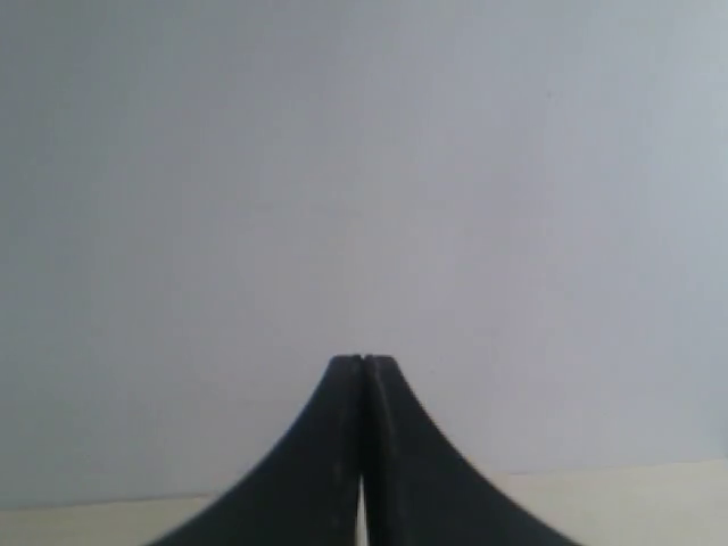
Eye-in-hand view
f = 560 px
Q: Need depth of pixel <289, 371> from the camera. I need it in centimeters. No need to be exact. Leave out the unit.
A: 62
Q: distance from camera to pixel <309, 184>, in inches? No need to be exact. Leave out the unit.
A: 22
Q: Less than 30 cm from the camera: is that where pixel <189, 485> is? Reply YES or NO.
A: NO
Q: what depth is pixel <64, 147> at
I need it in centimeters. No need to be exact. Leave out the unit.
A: 50
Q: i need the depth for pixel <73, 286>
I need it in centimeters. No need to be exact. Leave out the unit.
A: 53
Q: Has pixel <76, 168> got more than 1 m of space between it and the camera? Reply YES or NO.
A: NO
